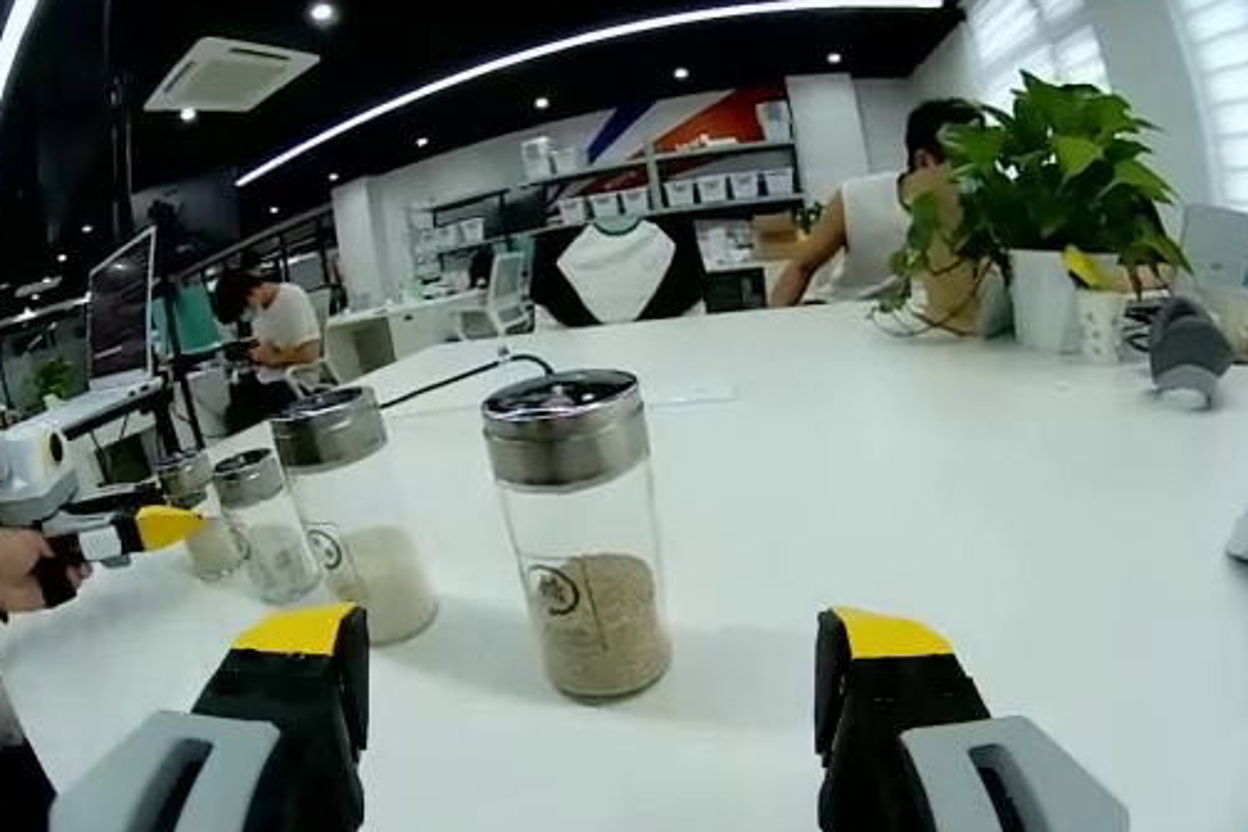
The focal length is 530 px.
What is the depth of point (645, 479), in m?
0.171
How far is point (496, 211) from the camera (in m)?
3.860
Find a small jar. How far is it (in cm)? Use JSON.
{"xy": [565, 432], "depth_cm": 15.5}
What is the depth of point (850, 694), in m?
0.069
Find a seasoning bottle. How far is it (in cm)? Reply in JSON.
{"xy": [214, 548], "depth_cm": 28.2}
